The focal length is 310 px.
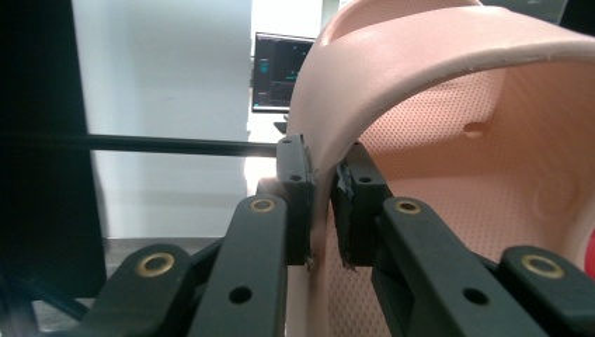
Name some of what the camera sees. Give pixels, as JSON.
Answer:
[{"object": "slipper", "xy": [456, 106]}]

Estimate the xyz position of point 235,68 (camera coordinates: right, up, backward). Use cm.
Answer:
(-28.9, 46.4, -140.4)

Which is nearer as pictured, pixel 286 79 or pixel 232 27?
pixel 232 27

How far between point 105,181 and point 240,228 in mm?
1706

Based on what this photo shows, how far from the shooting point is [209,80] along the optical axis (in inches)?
55.21

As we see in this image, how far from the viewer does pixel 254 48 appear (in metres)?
1.387

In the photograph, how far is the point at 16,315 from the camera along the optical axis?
102.7cm

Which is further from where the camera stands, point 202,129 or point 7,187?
point 202,129

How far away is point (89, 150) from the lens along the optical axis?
3.064ft

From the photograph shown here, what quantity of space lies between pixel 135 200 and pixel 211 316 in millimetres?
1724

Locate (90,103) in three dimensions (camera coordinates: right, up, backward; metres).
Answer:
(-0.919, 0.291, -1.341)

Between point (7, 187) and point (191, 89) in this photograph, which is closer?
point (7, 187)

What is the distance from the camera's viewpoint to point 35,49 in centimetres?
84.4

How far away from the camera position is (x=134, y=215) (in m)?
1.587

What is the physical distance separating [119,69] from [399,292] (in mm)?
1548

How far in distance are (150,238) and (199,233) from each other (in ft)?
0.842

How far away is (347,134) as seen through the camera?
92 mm

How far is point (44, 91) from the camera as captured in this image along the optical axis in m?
0.870
